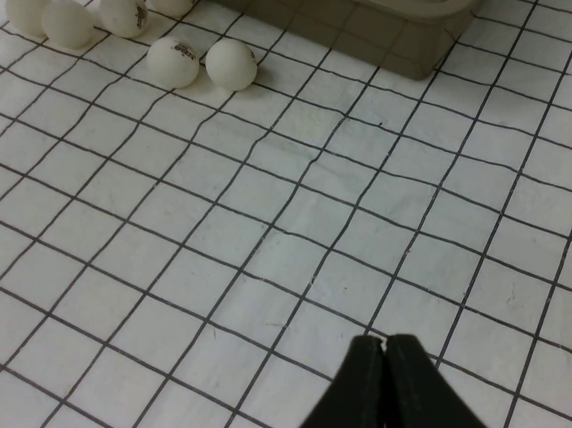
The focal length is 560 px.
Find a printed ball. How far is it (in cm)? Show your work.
Location: (125, 27)
Endpoints: (100, 17), (148, 17)
Apparent span = 148 − 100 = 48 px
Physical span ≈ 4.1 cm
Depth = focal length × physical span ÷ apparent span = 560 × 4.1 ÷ 48 = 47.8 cm
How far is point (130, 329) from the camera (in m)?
0.37
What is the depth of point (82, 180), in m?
0.44
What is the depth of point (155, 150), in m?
0.45
